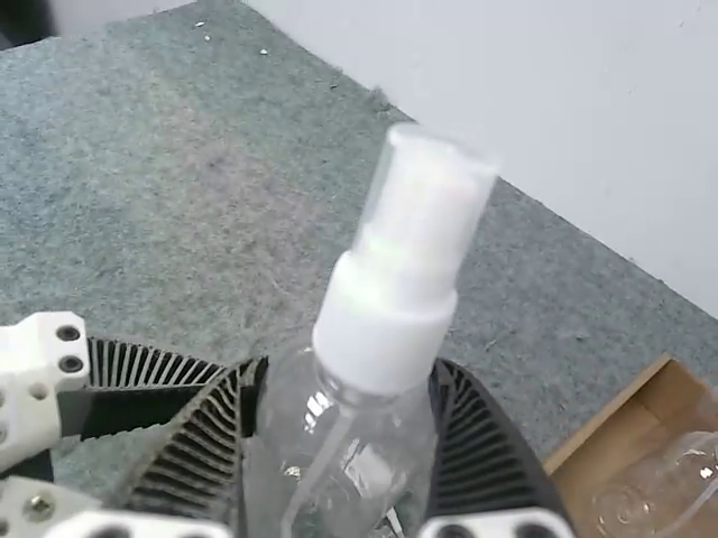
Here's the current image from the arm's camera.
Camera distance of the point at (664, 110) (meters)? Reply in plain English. The range from the camera to the point at (664, 110) is 0.350m.
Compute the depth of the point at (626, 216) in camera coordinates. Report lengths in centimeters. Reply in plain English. The depth of the point at (626, 216) is 40.6cm.
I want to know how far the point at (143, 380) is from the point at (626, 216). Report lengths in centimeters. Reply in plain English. A straight line from the point at (143, 380) to the point at (626, 216) would be 37.7cm long.
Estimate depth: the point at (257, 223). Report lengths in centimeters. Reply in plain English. In this image, the depth of the point at (257, 223) is roughly 39.1cm.
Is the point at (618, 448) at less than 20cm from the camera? No
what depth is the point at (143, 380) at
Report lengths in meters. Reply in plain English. The point at (143, 380) lies at roughly 0.164m from the camera.
